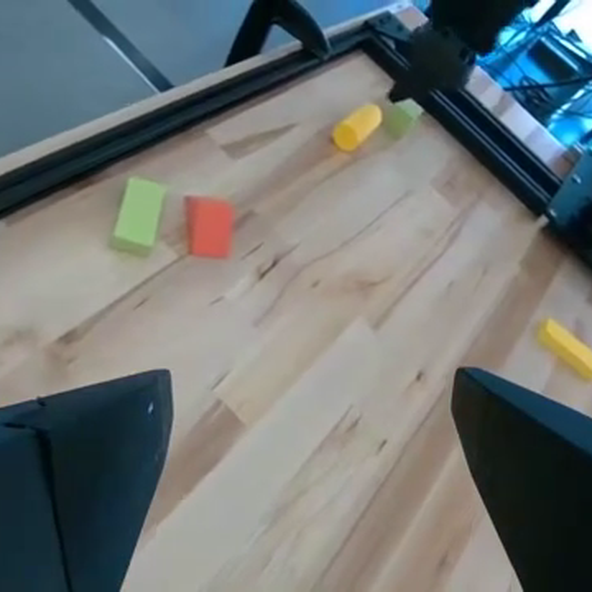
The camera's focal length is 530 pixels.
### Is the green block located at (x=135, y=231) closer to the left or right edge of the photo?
left

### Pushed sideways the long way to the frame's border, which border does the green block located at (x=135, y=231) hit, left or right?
right

